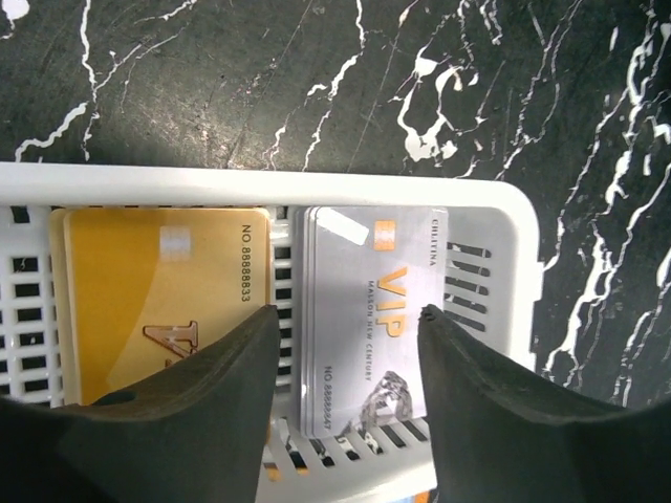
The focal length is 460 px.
Q1. Pick the nearer of the silver card and the spot at (204,292).
A1. The spot at (204,292).

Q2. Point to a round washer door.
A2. Can't see any round washer door.

